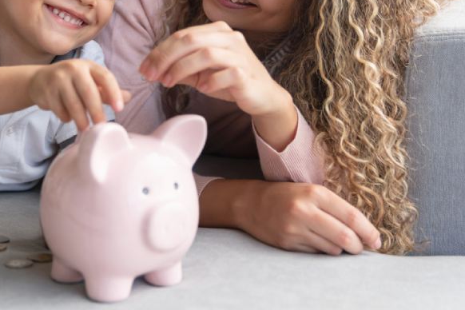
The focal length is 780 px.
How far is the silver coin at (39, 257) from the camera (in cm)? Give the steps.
Edge pixels: (25, 258), (52, 256)
Actual size ≈ 3.0 cm
Size in pixels = sqrt((52 - 25)^2 + (258 - 256)^2) = 27 px
Distance from the camera = focal length * actual size / size in pixels = 780 * 3.0 / 27 = 86.7 cm
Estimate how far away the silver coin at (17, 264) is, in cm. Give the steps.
Edge pixels: (4, 264), (34, 262)
Actual size ≈ 3.3 cm
Size in pixels = sqrt((34 - 4)^2 + (264 - 262)^2) = 30 px
Distance from the camera = focal length * actual size / size in pixels = 780 * 3.3 / 30 = 85.8 cm
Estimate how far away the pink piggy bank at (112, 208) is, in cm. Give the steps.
Edge pixels: (113, 122), (113, 302)
Actual size ≈ 17.5 cm
Size in pixels = 302 - 122 = 180 px
Distance from the camera = focal length * actual size / size in pixels = 780 * 17.5 / 180 = 75.8 cm
